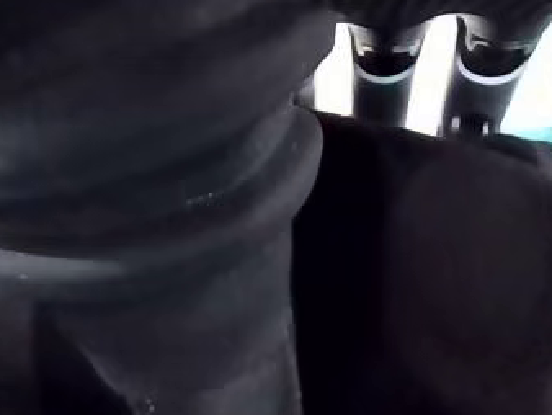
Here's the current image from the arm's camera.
The z-distance from the camera to the point at <312, 54> is 0.058 meters.
The camera is separated from the point at <521, 31> by 0.097 meters.
The depth of the point at <95, 232> is 0.058 meters.
